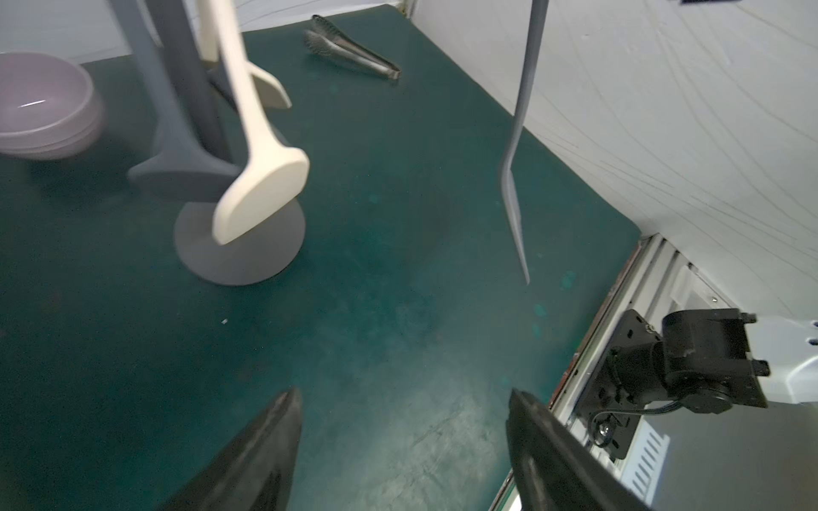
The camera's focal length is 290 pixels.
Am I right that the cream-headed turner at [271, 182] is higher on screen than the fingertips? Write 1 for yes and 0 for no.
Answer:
1
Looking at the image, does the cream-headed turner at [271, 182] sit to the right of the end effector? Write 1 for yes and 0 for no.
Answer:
0
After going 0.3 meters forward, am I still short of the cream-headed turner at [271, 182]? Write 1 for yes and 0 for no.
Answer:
0
